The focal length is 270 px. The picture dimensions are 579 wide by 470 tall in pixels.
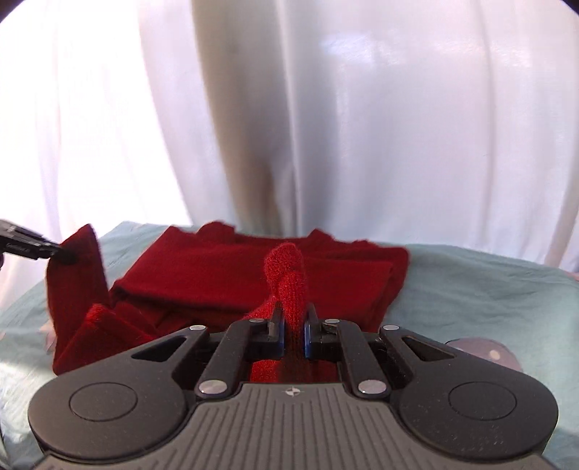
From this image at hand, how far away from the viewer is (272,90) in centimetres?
37.7

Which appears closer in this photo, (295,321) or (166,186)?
(295,321)

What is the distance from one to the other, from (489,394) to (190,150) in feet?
1.959

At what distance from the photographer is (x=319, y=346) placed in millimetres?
87

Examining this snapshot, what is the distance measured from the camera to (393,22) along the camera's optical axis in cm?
25.1

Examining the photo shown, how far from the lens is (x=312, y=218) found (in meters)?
0.454

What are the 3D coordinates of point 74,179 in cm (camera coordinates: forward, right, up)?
(61.2, -72.5, 20.1)

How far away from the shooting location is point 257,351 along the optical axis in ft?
0.277

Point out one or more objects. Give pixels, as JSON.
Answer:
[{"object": "sheet", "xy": [470, 289]}, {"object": "garment", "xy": [224, 274]}]

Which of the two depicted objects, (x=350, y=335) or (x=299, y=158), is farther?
(x=299, y=158)

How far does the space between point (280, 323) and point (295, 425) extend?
57mm

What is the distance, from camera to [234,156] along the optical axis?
446mm

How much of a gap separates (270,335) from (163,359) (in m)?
0.038

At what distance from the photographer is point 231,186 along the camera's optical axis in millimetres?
489

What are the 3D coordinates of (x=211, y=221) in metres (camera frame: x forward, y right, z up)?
(0.590, -0.201, 0.048)

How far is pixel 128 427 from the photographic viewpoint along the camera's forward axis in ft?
0.116

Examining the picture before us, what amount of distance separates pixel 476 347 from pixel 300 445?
266 mm

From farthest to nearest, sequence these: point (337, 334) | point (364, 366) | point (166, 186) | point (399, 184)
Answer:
point (166, 186) → point (399, 184) → point (337, 334) → point (364, 366)
